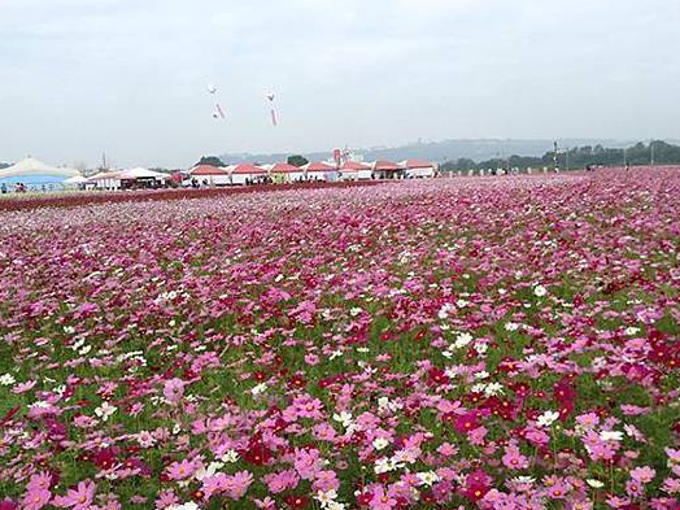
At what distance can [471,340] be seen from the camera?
4073 millimetres

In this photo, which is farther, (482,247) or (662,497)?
(482,247)

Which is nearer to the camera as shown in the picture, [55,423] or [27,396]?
[55,423]

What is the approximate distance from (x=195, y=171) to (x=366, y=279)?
6160 centimetres

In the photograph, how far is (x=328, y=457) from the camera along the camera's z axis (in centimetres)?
276

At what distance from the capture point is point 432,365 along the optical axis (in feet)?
12.8

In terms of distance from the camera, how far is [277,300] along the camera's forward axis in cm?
574

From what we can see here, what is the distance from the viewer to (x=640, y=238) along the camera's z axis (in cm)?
763

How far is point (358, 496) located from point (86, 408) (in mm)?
2331

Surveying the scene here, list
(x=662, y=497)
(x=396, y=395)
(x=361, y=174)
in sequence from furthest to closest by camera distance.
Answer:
(x=361, y=174)
(x=396, y=395)
(x=662, y=497)

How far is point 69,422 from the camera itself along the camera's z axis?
3.55m

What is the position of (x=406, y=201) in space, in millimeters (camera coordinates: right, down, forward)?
(1868, -1486, 16150)

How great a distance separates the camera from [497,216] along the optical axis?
11014 millimetres

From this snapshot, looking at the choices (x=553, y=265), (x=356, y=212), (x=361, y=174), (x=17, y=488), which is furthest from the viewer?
(x=361, y=174)

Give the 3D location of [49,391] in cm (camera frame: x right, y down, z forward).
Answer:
(-202, 95, 409)

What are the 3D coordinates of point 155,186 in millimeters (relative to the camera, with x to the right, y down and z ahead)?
(-15624, -5817, 49296)

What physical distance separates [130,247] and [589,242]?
735cm

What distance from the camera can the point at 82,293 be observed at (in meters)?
6.82

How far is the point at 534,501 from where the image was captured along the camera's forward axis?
2117 mm

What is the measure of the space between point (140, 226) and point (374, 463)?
39.1 feet

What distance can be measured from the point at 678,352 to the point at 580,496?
5.00ft

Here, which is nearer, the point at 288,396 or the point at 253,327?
the point at 288,396

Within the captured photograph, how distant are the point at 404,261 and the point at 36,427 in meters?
4.69
